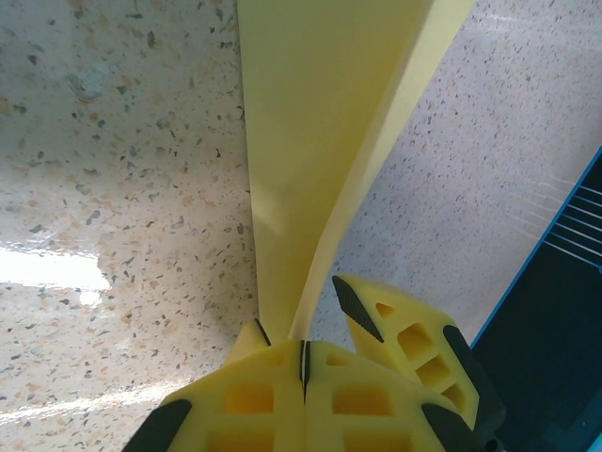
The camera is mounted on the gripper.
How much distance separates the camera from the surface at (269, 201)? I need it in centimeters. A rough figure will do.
13
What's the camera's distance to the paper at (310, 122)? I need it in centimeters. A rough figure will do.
11
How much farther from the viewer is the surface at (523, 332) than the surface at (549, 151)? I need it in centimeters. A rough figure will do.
23
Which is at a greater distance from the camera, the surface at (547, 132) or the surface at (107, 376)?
surface at (547, 132)
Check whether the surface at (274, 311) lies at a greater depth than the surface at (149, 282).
Yes.
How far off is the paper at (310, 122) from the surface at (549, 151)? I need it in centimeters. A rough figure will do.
38
